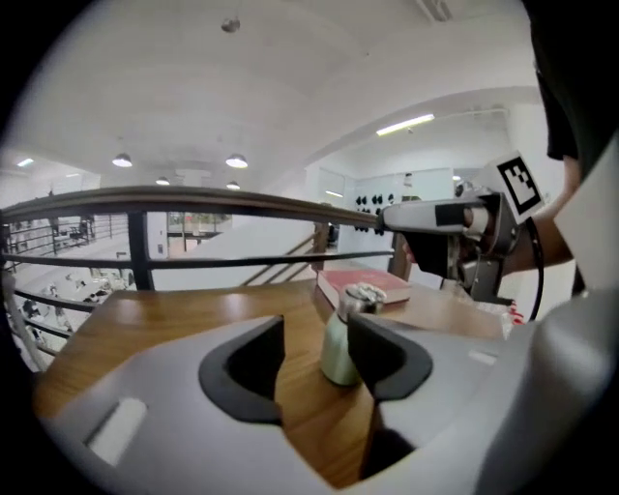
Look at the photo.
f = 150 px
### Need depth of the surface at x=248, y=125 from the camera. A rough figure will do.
114 in

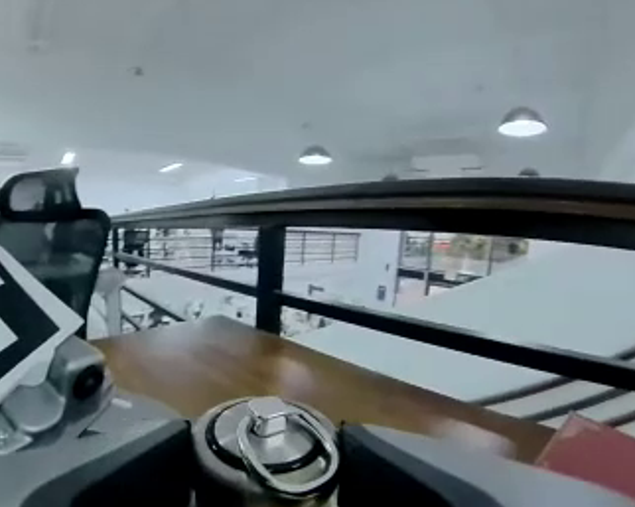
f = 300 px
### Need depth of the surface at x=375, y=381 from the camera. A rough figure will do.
16 in

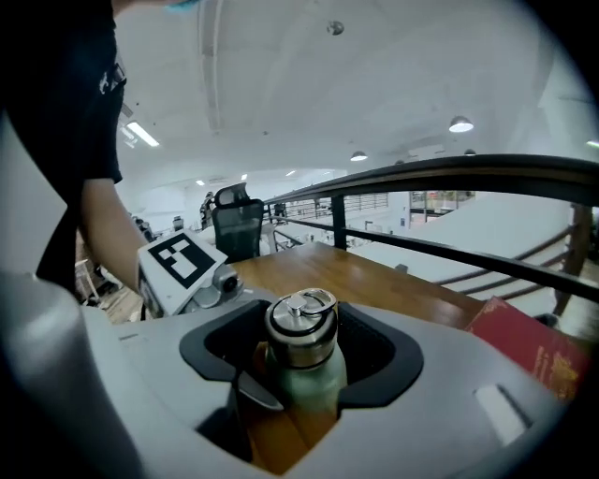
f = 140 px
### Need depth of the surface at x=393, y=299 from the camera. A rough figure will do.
10 in

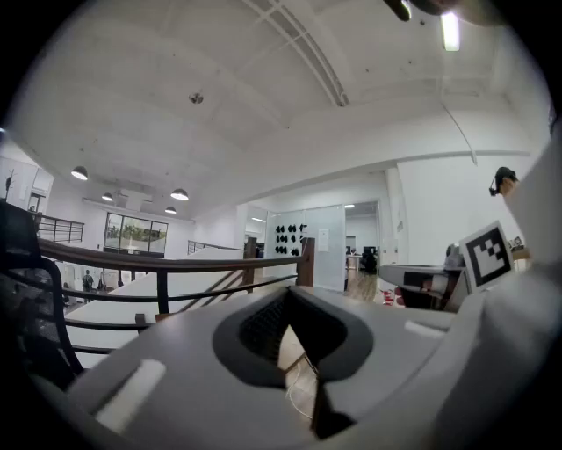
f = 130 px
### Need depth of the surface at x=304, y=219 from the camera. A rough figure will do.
170 in

